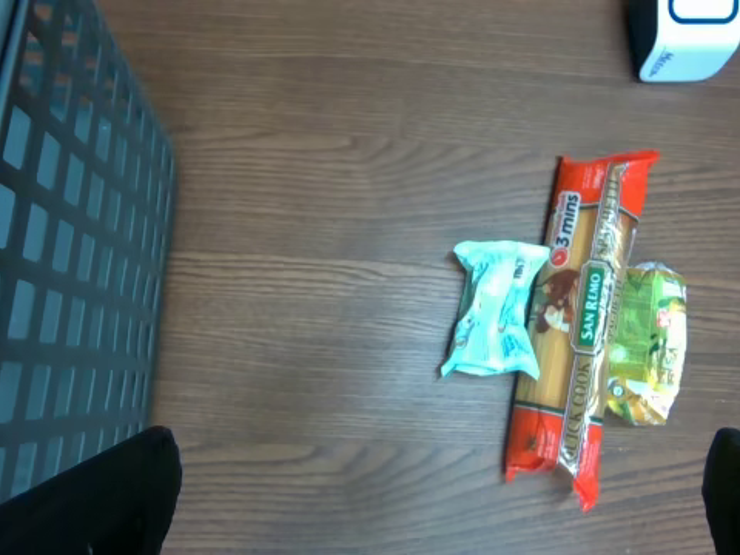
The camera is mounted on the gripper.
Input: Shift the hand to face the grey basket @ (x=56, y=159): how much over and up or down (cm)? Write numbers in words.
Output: nineteen centimetres left, then two centimetres up
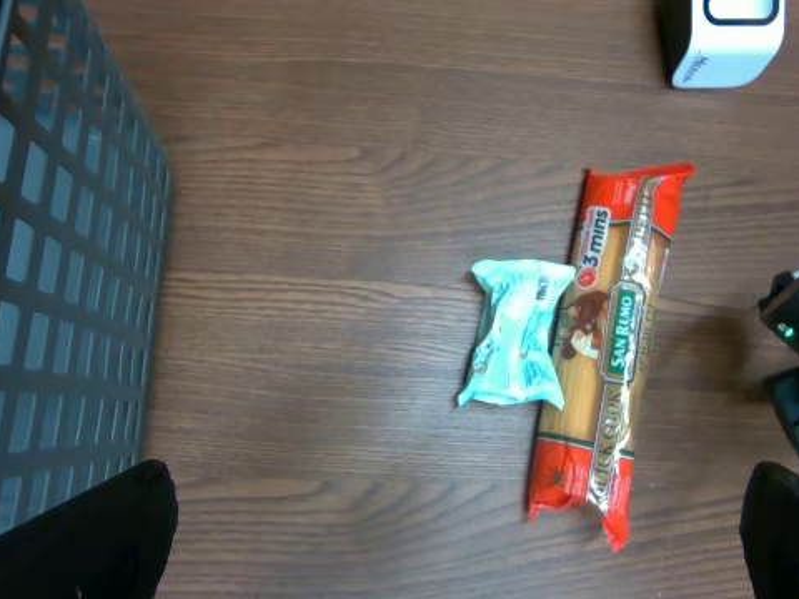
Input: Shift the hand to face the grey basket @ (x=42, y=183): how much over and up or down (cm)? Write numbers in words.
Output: nineteen centimetres left, then one centimetre up
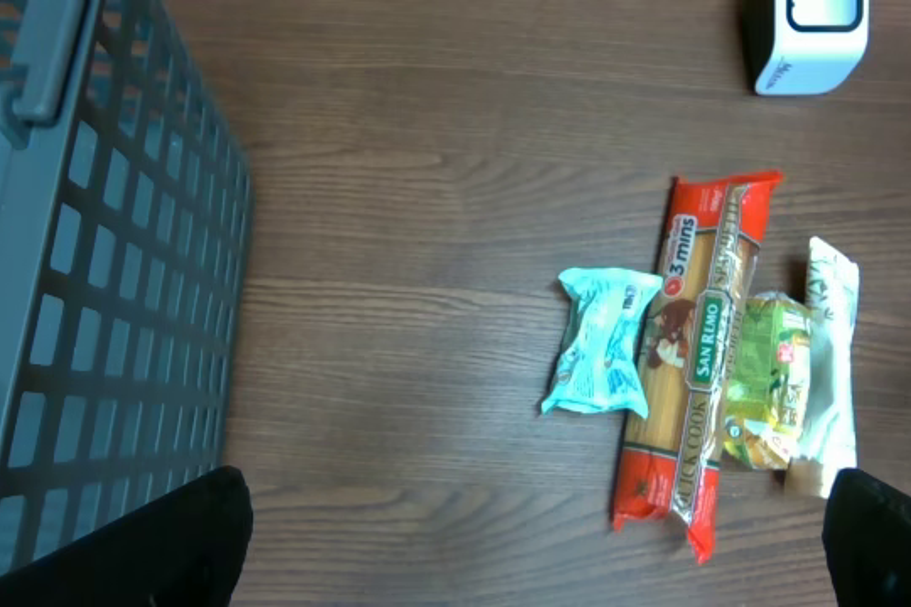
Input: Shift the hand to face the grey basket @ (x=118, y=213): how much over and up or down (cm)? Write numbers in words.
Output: eighteen centimetres left, then zero centimetres up
